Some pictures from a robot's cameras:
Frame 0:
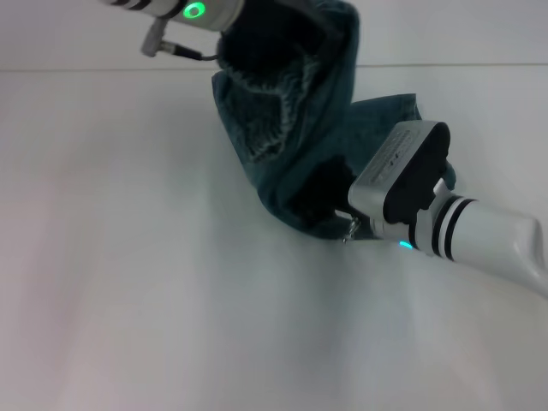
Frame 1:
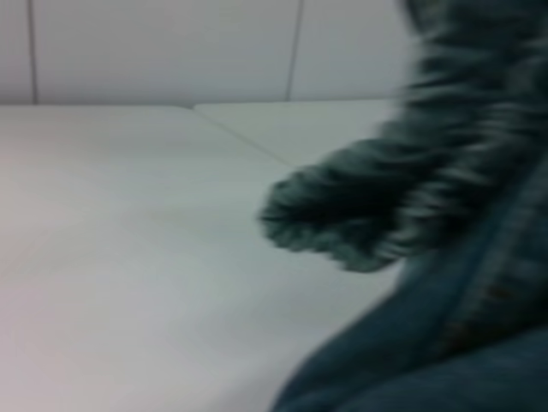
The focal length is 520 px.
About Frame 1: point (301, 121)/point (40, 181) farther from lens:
point (301, 121)
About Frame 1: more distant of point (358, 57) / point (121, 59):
point (358, 57)
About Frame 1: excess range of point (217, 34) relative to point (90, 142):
0.182 m
